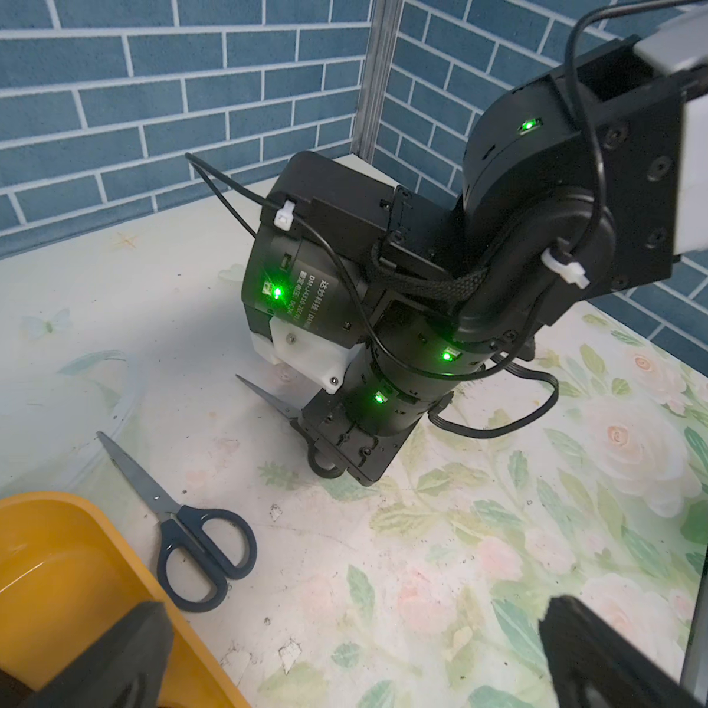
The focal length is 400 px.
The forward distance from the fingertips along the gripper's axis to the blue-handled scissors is 0.16 metres.
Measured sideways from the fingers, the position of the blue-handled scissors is 0.13 metres left.
